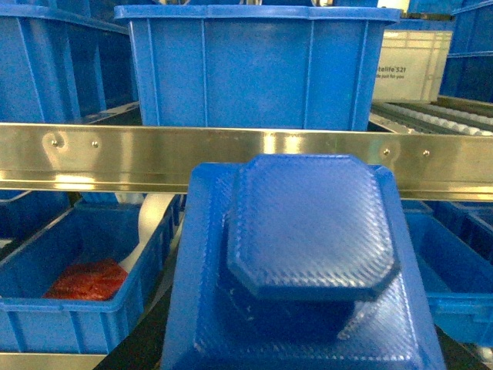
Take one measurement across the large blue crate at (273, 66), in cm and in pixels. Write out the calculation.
Physical size ≈ 31.3 cm
Endpoints: (135, 63), (376, 69)
Apparent size = √((376 - 135)² + (69 - 63)²) = 241 px
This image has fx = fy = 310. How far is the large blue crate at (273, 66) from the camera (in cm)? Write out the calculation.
Depth = focal length · physical size / apparent size = 310 · 31.3 / 241 = 40.3 cm
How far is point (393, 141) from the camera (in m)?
0.401
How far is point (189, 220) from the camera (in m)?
0.069
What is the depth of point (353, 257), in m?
0.061
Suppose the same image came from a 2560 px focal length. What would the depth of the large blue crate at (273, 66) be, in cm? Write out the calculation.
Depth = focal length · physical size / apparent size = 2560 · 31.3 / 241 = 332.5 cm
